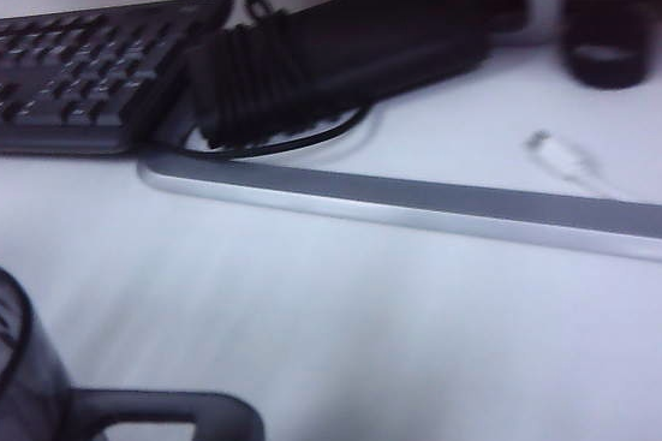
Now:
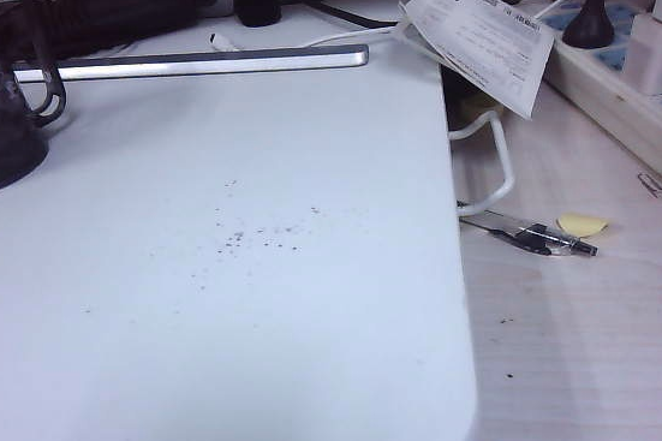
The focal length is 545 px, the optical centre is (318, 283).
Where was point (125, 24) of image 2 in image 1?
[366, 83]
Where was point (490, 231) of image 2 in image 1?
out of view
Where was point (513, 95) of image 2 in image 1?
out of view
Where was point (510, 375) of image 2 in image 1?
out of view
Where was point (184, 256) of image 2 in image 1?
out of view
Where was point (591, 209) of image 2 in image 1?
out of view
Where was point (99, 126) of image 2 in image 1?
[345, 384]
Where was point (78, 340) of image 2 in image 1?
out of view
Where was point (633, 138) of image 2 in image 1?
out of view
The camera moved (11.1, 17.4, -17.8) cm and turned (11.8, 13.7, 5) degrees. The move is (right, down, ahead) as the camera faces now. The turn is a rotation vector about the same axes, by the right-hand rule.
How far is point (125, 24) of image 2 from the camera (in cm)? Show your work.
Match in image 1: (366, 83)
Lens distortion: small
With the camera's turn undone = (366, 83) rotated by (-11.8, -13.7, -5) degrees = (223, 204)
Parallax in y = 204 - 24 = 180 px
Pixels from centre = 204 - 283 = -79 px
Depth = (focal length * move down - pixels from centre * move ahead) / parallax = (545 * 17.4 - (-79) * (-17.8)) / 180 = (9483 - 1406.2) / 180 = 8076.8 / 180 = 44.9 cm
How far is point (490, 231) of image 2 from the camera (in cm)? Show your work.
Match in image 1: out of view, so can't triangulate
Estimated depth ~ 31.5 cm
